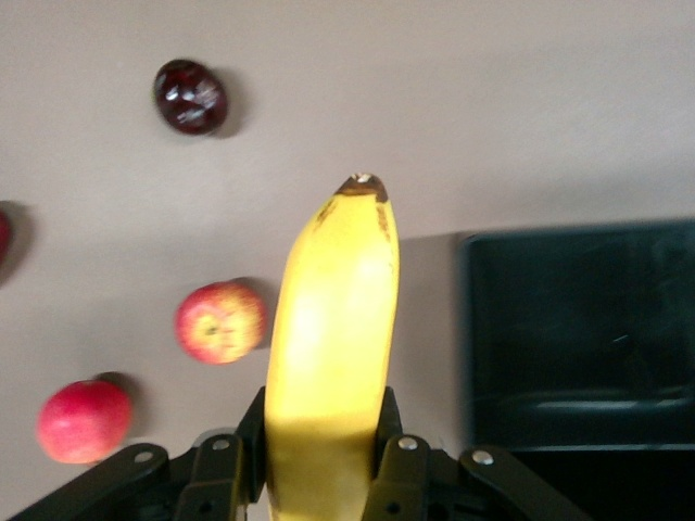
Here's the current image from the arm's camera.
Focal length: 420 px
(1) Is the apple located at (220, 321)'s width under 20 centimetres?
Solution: yes
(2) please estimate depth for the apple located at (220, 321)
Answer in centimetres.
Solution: 35.5
